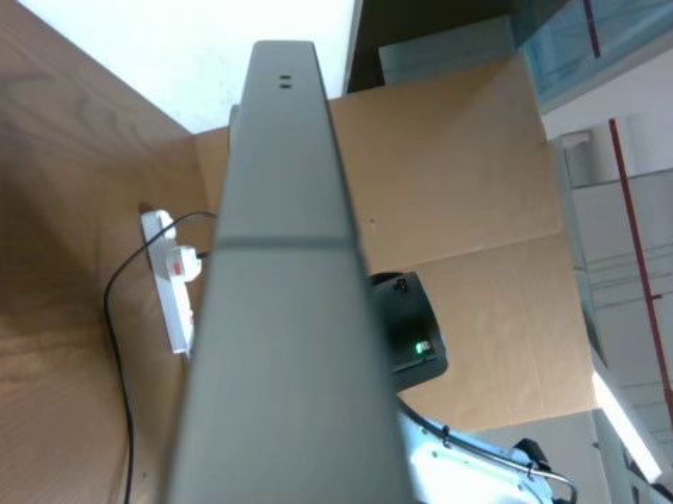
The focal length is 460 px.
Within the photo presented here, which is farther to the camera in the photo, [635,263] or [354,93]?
[635,263]

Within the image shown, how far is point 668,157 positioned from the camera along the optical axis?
125.54 inches

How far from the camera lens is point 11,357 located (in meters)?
0.318

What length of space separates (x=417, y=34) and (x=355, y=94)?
23.6 centimetres

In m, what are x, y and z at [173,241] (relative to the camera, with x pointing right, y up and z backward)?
(-0.242, 0.015, -0.653)

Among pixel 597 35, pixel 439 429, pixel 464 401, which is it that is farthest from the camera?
pixel 597 35

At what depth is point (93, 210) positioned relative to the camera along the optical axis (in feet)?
1.626

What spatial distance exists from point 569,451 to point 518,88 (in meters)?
3.125

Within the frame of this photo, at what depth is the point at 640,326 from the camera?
3437 mm

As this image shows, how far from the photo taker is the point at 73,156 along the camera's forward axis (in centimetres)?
47.9

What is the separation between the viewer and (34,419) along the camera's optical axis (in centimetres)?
32.8

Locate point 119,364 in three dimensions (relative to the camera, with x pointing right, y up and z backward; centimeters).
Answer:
(-23.9, -12.4, -48.1)

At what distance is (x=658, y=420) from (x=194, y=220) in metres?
3.783

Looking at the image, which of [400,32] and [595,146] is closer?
[400,32]

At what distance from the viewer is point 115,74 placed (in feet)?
2.162

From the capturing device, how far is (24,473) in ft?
1.000

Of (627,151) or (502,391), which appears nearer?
(502,391)

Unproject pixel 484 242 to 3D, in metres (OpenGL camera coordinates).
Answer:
(0.336, 0.021, -1.077)

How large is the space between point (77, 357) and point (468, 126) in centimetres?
97.0

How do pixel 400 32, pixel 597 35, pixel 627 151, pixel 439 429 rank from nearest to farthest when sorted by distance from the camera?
1. pixel 439 429
2. pixel 400 32
3. pixel 597 35
4. pixel 627 151

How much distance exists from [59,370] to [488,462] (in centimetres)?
36.4

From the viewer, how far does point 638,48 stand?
6.209 ft

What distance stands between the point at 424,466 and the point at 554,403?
0.842 meters
